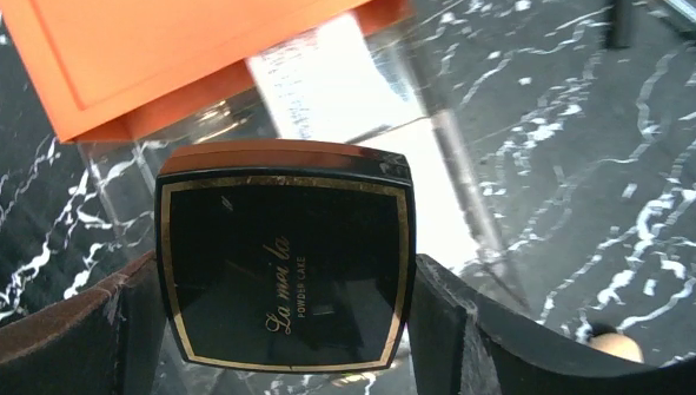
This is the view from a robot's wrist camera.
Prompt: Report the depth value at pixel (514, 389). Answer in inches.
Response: 2.6

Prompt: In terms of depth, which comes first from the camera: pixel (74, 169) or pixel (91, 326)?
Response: pixel (91, 326)

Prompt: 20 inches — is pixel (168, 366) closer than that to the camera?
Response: Yes.

